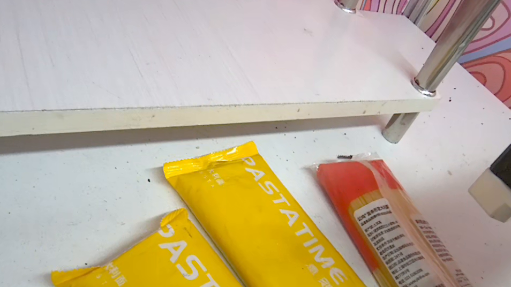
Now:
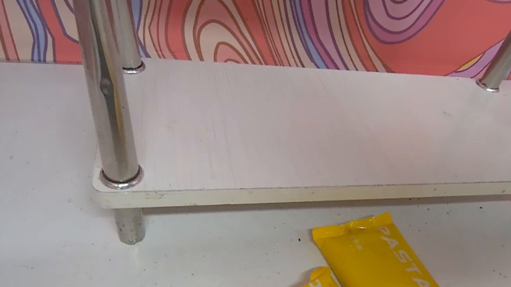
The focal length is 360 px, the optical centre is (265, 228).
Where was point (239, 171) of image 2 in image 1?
[40, 86]
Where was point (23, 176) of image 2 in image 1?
out of view
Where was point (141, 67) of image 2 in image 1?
out of view
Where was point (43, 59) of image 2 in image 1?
out of view
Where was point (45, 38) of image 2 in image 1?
out of view
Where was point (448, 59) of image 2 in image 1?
out of view
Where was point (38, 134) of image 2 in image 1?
out of view
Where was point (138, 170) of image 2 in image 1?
out of view
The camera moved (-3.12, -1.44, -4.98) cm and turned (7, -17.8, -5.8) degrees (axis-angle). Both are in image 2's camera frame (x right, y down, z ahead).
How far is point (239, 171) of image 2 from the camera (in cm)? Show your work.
In image 1: (40, 86)
Lens distortion: small, but non-square pixels can throw off triangulation
Estimated depth ≈ 29.8 cm
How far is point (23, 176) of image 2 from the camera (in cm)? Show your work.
In image 1: out of view, so can't triangulate
Estimated depth ≈ 34.4 cm
